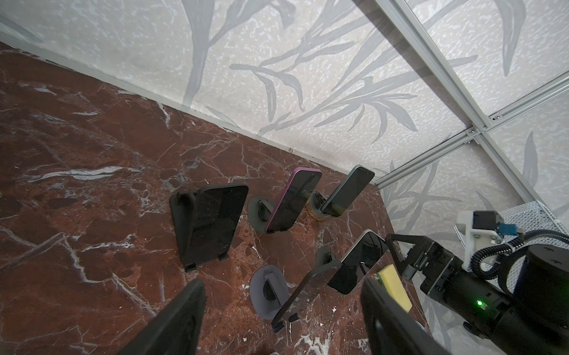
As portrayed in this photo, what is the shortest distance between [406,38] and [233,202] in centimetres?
43.1

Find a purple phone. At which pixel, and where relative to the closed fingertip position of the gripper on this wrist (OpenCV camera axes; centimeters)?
(292,200), offset (1.8, -1.0, 28.3)

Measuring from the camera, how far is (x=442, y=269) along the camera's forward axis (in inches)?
10.75

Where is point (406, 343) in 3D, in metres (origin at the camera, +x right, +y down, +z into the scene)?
(0.037, 0.047, 0.060)

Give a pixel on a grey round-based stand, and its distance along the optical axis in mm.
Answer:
(266, 292), 375 mm

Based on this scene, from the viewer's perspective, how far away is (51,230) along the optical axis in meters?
0.256

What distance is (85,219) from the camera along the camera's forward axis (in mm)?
279

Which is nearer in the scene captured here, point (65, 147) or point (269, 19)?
point (65, 147)

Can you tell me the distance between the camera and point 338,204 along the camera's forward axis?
0.505 m

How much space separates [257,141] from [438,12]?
0.461 meters

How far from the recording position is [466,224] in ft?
0.995

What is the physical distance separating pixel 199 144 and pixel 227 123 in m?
0.118

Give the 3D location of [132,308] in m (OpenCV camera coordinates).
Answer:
(-0.202, 0.165, 0.266)

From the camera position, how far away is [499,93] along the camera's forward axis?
0.566m

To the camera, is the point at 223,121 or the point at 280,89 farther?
the point at 223,121

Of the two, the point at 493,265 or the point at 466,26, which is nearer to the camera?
the point at 493,265

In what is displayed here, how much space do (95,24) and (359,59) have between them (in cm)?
51.0

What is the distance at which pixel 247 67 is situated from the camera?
43.9 centimetres

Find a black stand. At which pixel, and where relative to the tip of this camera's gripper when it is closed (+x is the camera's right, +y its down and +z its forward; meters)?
(180, 218), offset (-0.177, 0.017, 0.251)

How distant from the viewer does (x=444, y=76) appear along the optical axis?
46.3cm
